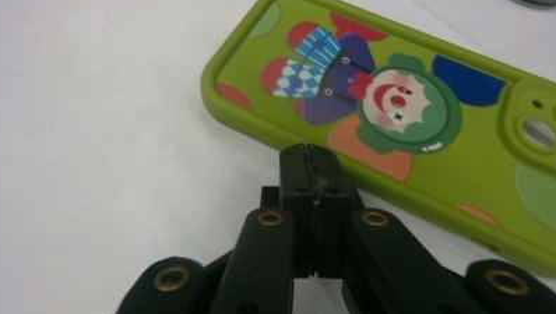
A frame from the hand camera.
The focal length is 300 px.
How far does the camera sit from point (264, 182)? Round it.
About 4in.

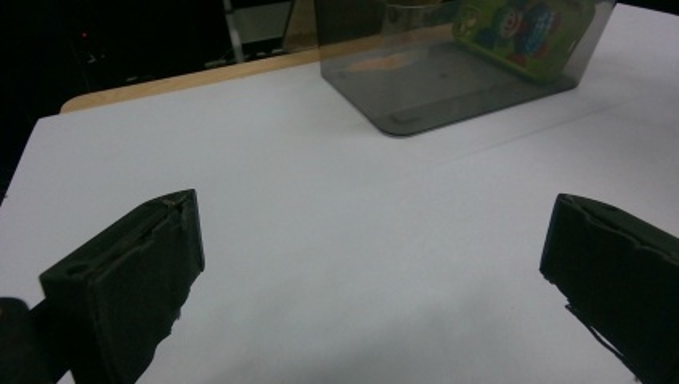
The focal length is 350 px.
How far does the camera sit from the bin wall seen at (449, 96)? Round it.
About 11in.

